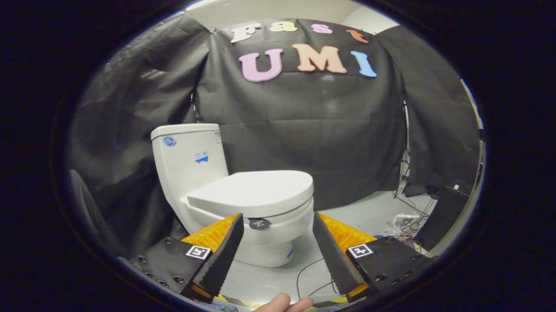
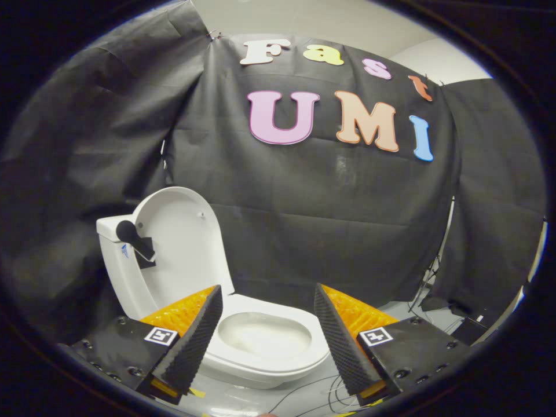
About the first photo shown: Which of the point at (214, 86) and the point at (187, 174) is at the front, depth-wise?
point at (187, 174)
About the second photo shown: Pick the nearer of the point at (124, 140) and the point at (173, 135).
point at (124, 140)
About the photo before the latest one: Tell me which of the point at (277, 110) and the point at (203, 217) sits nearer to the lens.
point at (203, 217)
